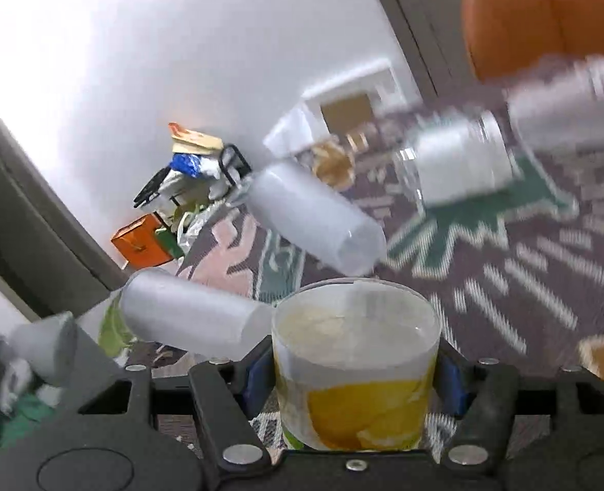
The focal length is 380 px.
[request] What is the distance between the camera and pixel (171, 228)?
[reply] 86.5 inches.
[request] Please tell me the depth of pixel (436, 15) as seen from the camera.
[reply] 53.1 inches.
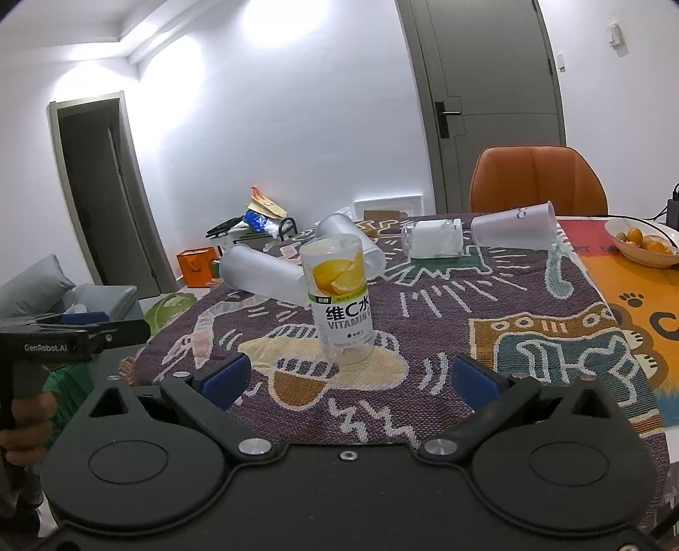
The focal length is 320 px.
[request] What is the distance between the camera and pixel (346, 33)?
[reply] 59.2 inches.
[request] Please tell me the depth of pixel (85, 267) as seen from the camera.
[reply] 70.9 inches.
